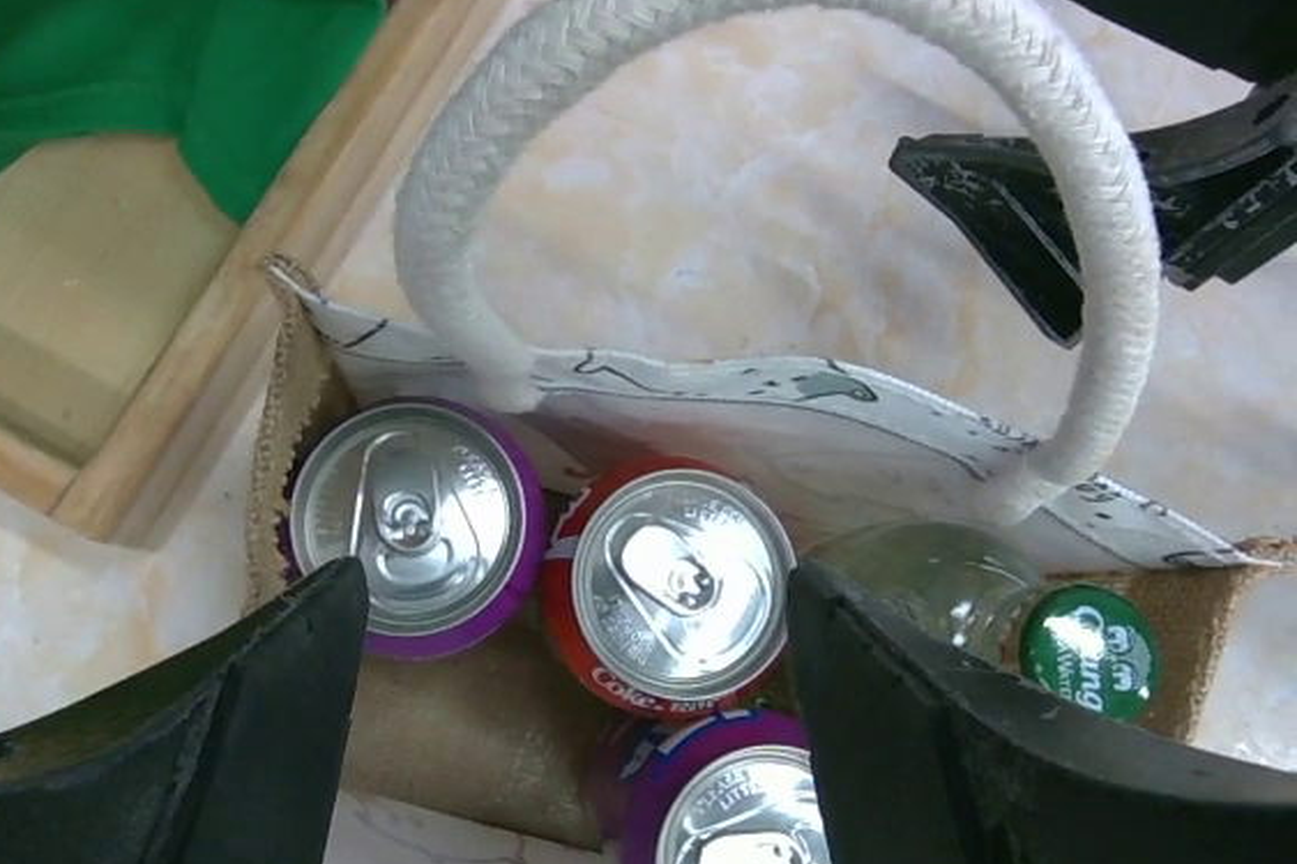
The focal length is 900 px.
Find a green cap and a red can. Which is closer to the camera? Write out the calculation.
Green cap: pixel (1090, 650), depth ≈ 16.1 cm
Red can: pixel (676, 586), depth ≈ 21.1 cm
Comparison: 16.1 < 21.1
Closer to the camera: green cap
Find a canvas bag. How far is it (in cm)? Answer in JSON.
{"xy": [791, 413], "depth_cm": 20.9}
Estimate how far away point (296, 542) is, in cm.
20.6
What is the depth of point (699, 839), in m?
0.20
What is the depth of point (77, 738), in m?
0.08
